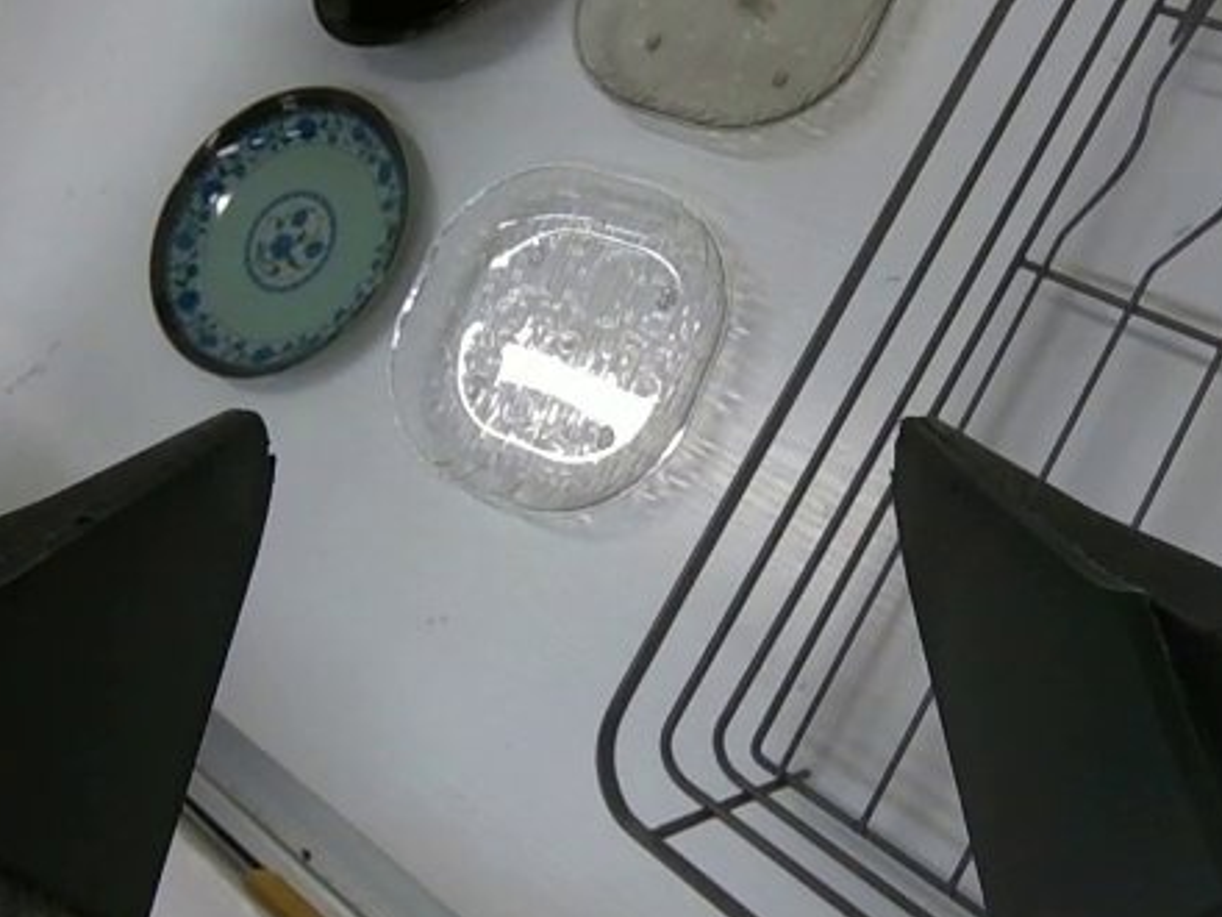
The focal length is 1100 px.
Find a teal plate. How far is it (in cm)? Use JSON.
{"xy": [281, 220], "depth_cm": 54.0}
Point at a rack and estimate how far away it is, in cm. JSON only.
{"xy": [1170, 262], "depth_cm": 38.1}
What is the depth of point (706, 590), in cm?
40.5
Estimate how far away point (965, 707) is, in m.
0.117
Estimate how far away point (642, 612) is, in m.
0.410
